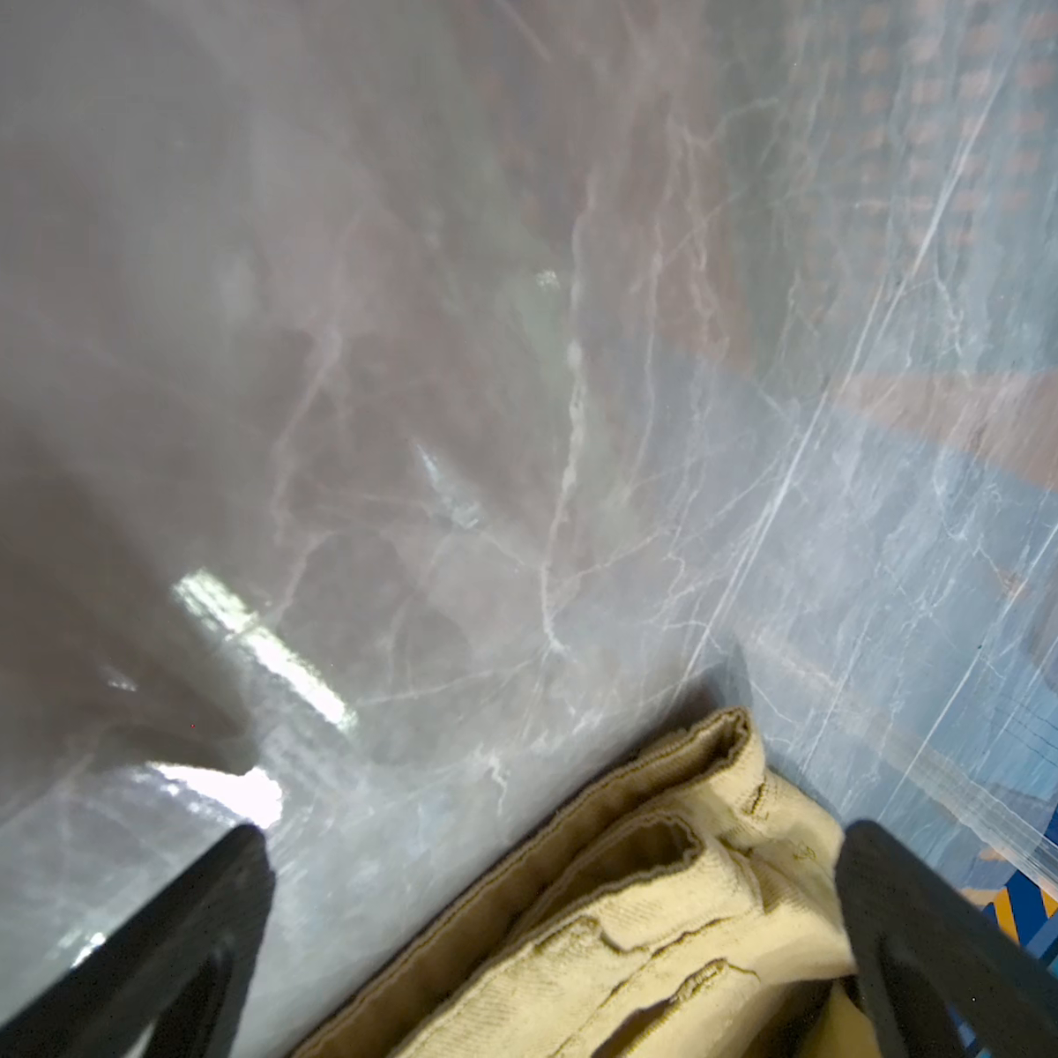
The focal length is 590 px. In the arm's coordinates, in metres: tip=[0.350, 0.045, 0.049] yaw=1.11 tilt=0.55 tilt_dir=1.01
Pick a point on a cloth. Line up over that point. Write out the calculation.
Cloth: pixel (651, 935)
Spot straight below the gripper: (473, 709)
Gap right in the image ≈ 0.037 m
Gap up in the image ≈ -0.083 m
Image right, in the arm's axes = (cos(yaw), sin(yaw)) = (cos(1.11), sin(1.11)) = (0.445, 0.896)
Image up, in the arm's axes = (-sin(yaw), cos(yaw)) = (-0.896, 0.445)
Move = gap right · image right + gap up · image up = 0.037 · (0.445, 0.896) + (-0.083) · (-0.896, 0.445) = (0.091, -0.004) m
Goal = tip + move = (0.350, 0.045) + (0.091, -0.004) = (0.441, 0.041) m
Distance to move = √(0.091² + (-0.004)²) = 0.091 m
Lined up already (within 0.02 m)? 0.091 ≥ 0.02, so no
